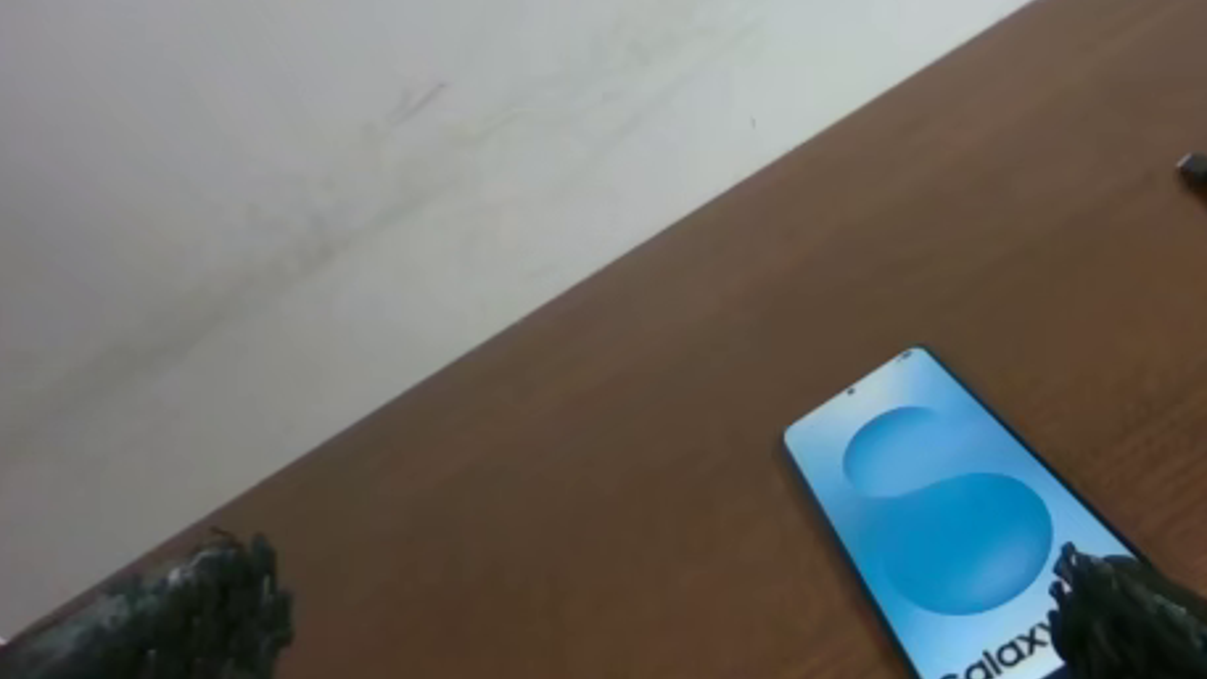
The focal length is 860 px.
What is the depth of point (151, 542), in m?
0.670
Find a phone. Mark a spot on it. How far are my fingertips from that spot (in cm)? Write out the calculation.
Where the fingertips would meet: pixel (678, 593), depth ≈ 9.5 cm
Phone: pixel (954, 511), depth ≈ 29.6 cm
Forward = object depth - fingertip depth = 29.6 - 9.5 = 20.1 cm
Right of the fingertips ≈ 9.3 cm
Down from the fingertips ≈ 4.3 cm
Distance = √(forward² + right² + down²) = √(20.1² + 9.3² + 4.3²) = 22.6 cm
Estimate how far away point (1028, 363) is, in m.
0.346
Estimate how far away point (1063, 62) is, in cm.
53.0
